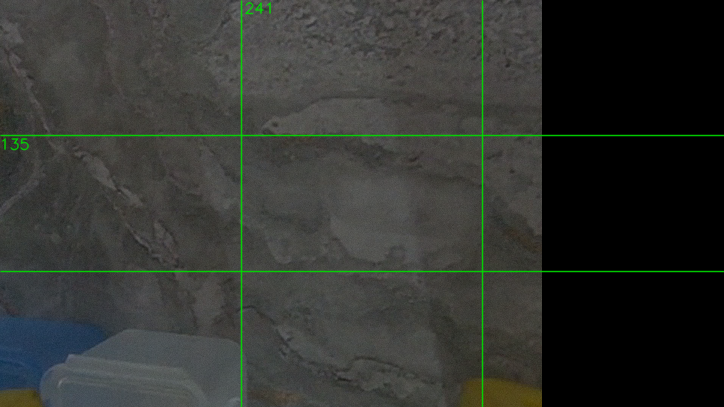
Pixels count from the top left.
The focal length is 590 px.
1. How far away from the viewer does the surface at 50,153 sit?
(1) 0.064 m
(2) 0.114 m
2
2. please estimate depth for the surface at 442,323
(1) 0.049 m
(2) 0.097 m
2
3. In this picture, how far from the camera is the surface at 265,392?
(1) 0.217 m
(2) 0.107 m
2
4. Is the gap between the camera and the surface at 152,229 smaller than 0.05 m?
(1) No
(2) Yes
1
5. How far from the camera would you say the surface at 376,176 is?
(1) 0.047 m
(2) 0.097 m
2
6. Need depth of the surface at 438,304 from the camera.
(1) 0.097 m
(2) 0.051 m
1
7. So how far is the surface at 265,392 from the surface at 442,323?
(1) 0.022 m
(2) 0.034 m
2
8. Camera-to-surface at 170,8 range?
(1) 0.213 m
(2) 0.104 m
2
